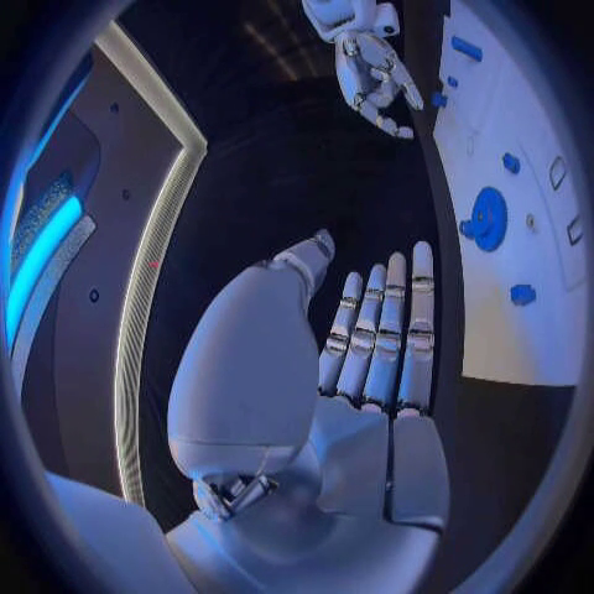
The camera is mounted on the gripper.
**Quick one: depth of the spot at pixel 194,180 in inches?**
43.3 inches

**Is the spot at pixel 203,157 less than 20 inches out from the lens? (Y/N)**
N

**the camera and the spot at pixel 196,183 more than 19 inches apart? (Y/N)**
Y

